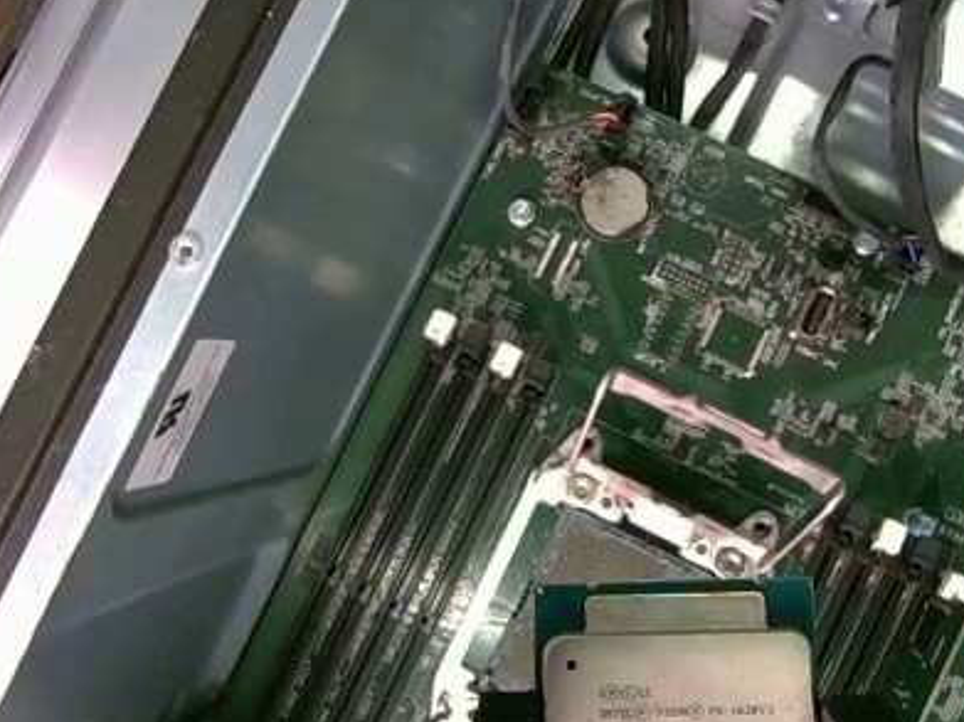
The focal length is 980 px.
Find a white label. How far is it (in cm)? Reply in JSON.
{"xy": [188, 400], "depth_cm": 17.5}
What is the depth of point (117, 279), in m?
0.138
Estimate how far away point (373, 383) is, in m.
0.285
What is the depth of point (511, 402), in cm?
28.1
